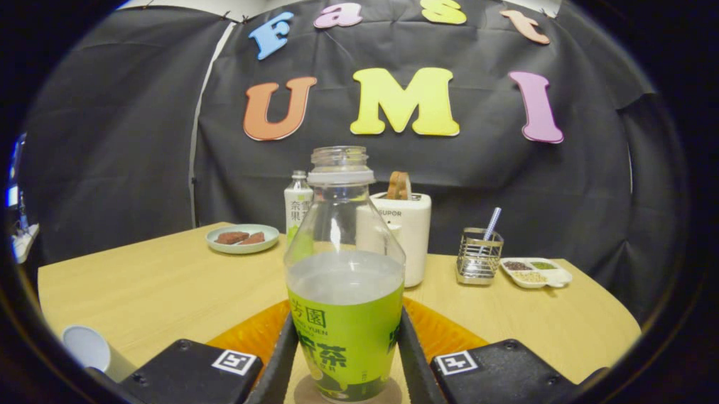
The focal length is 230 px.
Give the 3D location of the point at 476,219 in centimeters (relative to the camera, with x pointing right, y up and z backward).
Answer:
(33.0, -5.5, -58.4)

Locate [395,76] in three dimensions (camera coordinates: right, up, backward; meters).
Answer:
(0.118, 0.460, -0.617)

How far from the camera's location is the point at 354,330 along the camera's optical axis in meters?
0.088

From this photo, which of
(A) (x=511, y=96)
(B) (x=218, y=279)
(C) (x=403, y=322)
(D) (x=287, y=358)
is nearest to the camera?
(D) (x=287, y=358)

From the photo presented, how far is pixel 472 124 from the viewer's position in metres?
0.560

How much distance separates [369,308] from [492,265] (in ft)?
1.270

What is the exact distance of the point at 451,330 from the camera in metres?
0.091

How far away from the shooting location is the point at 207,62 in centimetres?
75.8

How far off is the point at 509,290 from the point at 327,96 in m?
0.791

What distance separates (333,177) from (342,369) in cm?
11.7

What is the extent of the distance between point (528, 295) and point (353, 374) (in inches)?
15.95

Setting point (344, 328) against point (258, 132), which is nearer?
point (344, 328)

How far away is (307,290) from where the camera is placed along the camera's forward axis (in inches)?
3.59

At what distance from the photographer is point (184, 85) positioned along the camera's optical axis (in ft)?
2.269

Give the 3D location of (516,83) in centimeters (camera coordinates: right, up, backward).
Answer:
(49.9, 43.4, -48.9)

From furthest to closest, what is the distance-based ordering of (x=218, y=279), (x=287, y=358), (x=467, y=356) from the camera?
(x=218, y=279) > (x=287, y=358) > (x=467, y=356)

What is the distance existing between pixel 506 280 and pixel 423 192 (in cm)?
34.9

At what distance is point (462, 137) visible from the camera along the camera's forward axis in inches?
22.54

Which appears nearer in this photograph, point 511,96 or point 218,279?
point 218,279

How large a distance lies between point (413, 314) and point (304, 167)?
659 mm

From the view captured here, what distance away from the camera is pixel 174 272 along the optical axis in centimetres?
32.4

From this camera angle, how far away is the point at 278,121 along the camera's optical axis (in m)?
0.728

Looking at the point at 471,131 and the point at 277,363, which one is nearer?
the point at 277,363
